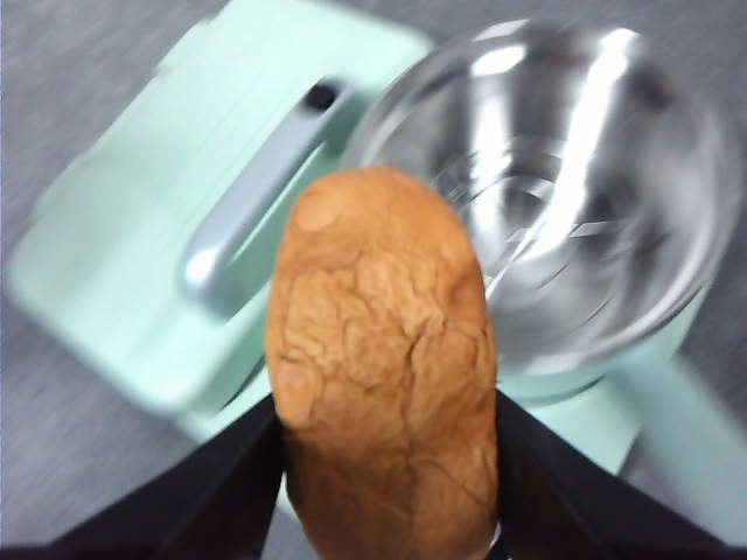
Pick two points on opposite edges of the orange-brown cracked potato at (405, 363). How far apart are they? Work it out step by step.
Real size ≈ 4.8 cm
Edges: (269, 365), (495, 362)
Apparent size = √((495 − 269)² + (365 − 362)²) = 226 px
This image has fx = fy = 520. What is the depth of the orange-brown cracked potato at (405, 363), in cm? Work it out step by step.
Distance = focal length × real size ÷ apparent size = 520 × 4.8 ÷ 226 = 11.0 cm
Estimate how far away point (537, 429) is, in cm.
9.7
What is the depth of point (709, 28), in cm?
39.9
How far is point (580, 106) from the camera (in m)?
0.24
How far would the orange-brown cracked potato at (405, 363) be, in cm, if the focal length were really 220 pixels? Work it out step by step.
Distance = focal length × real size ÷ apparent size = 220 × 4.8 ÷ 226 = 4.7 cm
